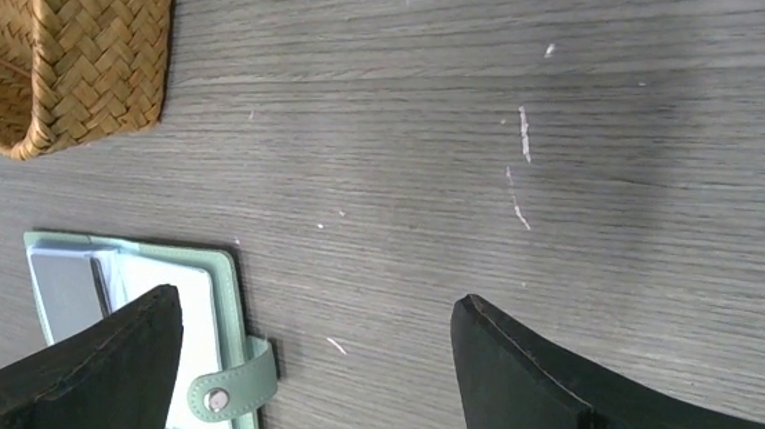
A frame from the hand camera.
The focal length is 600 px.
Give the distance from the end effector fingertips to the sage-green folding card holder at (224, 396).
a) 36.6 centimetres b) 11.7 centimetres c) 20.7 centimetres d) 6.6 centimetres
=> b
